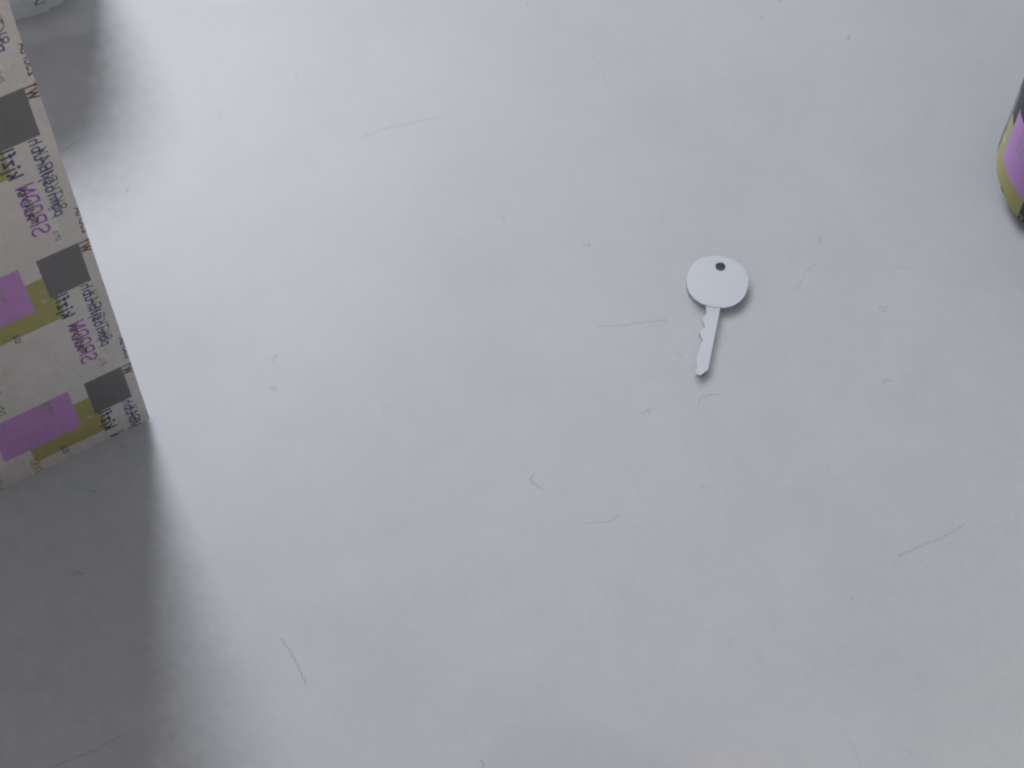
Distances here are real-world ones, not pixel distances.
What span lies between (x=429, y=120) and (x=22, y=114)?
257 mm

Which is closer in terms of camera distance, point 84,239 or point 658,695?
point 84,239

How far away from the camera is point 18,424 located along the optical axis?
0.650m

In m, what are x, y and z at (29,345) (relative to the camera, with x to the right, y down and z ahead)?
(-0.159, -0.013, 0.617)

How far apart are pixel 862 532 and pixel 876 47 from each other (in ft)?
0.739

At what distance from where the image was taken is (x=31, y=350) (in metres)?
0.620

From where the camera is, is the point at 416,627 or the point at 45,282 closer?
the point at 45,282

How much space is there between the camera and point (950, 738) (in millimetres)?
633

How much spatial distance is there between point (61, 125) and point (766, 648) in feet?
1.158

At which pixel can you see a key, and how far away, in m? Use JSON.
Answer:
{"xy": [714, 297], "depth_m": 0.717}

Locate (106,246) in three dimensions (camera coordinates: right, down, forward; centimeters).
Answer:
(-15.8, -5.4, 73.1)

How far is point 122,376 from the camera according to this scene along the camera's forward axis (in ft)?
2.166

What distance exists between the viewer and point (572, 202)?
0.742 meters

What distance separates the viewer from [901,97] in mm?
769

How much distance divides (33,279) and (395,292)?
6.61 inches

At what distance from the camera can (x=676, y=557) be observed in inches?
26.21

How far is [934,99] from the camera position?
769mm

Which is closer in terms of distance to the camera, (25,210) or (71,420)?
(25,210)
